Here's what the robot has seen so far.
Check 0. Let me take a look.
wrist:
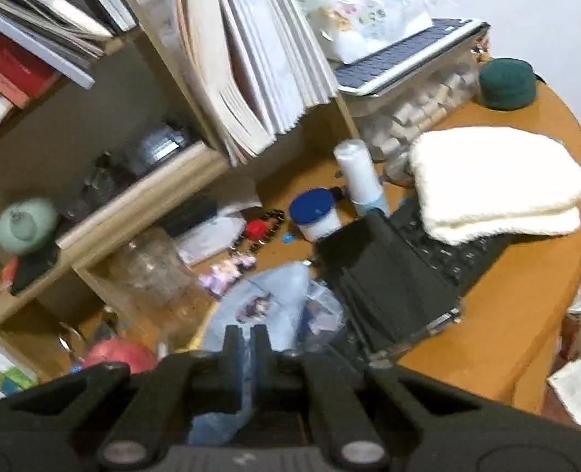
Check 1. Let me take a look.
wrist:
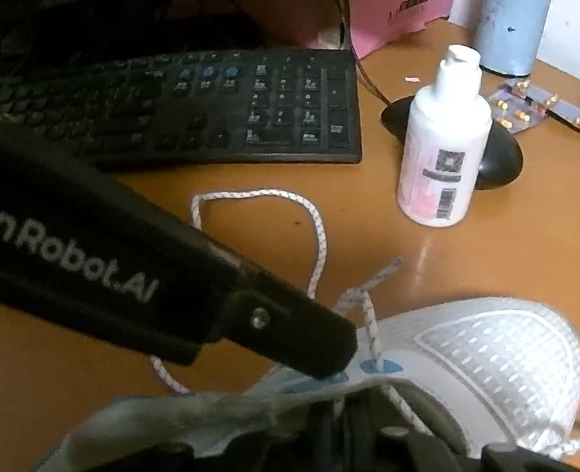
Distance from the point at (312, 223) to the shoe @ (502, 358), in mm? Approx. 158 mm.
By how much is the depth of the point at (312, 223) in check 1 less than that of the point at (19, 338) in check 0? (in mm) 121 mm.
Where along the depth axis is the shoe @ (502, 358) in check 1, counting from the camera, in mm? Approx. 168 mm.
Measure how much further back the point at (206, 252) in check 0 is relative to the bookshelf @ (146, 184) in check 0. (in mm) Approx. 82 mm.
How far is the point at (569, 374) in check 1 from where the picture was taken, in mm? Approx. 168 mm.
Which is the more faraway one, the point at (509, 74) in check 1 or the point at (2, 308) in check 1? The point at (509, 74) in check 1.
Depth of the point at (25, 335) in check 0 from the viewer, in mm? Approx. 444 mm.
